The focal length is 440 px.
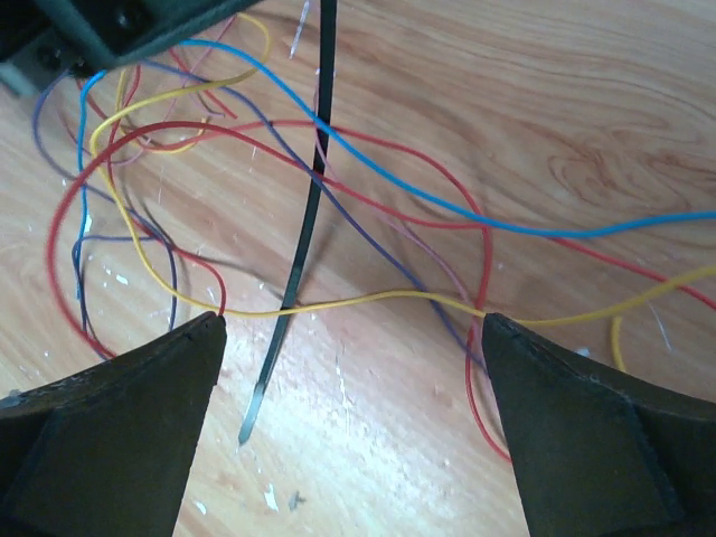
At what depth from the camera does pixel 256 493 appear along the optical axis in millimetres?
207

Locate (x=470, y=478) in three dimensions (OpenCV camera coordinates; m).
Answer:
(0.045, 0.083, 0.169)

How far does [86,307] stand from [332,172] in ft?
0.548

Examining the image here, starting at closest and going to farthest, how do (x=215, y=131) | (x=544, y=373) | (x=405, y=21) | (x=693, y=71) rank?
1. (x=544, y=373)
2. (x=693, y=71)
3. (x=405, y=21)
4. (x=215, y=131)

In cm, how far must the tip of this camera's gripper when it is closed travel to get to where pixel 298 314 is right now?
5.0

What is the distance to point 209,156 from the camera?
0.686 feet

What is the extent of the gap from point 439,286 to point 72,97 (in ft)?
0.754

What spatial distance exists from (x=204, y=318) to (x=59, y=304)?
0.172m

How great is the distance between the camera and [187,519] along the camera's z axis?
0.223 m

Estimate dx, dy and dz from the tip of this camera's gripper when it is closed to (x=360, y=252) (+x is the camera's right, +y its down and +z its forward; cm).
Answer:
(0.9, -2.5, 3.4)

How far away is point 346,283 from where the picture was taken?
186mm

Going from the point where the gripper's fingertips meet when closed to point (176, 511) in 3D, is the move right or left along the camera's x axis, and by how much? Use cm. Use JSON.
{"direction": "left", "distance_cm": 4.0}

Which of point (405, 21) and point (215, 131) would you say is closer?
point (405, 21)

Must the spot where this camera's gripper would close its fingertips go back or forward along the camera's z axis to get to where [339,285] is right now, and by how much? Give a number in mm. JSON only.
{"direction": "forward", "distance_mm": 38}

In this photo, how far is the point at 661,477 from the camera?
0.063 meters

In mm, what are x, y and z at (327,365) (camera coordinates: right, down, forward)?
(-12, 44, 191)

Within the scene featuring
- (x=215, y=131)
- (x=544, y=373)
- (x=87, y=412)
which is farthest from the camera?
(x=215, y=131)

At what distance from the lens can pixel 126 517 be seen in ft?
0.292

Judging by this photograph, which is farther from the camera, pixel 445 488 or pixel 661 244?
pixel 445 488

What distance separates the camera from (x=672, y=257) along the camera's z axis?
142 mm

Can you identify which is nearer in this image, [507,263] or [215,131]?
[507,263]

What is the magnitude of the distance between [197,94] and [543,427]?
0.203m

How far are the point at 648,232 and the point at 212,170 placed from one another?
7.18 inches

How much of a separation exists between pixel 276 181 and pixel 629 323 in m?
0.149

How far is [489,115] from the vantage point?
16.2cm

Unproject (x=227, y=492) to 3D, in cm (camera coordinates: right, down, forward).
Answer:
(-6.3, 11.2, 21.3)

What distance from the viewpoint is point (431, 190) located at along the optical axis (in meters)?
0.171
